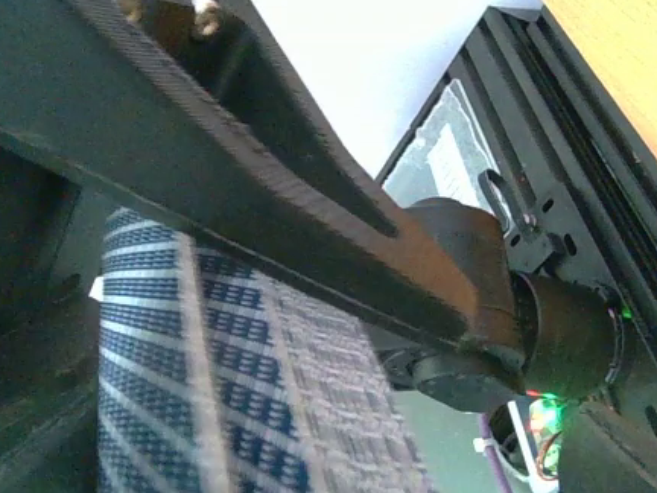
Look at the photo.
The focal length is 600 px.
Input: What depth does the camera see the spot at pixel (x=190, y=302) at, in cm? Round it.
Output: ~7 cm
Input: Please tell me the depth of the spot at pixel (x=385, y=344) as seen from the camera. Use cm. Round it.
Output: ~25 cm
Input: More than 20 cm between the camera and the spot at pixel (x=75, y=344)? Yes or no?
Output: no
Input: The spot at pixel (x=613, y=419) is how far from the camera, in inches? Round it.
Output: ~3 in
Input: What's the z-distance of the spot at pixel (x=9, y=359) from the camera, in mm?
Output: ~116 mm
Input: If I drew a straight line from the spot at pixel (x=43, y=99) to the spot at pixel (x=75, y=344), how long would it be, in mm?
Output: ~76 mm
